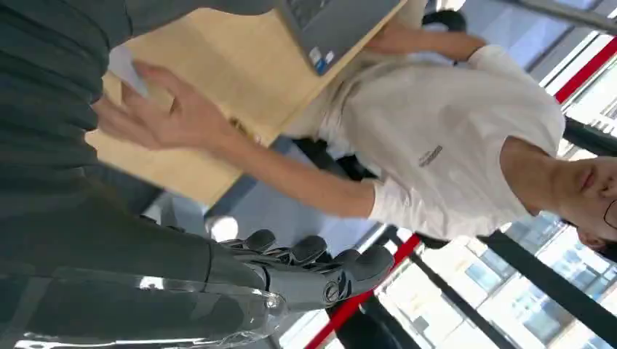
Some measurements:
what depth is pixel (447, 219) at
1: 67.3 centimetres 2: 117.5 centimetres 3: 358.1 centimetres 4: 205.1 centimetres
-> 1
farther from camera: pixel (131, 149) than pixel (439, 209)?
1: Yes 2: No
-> 2
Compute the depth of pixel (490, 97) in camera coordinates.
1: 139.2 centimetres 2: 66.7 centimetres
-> 2
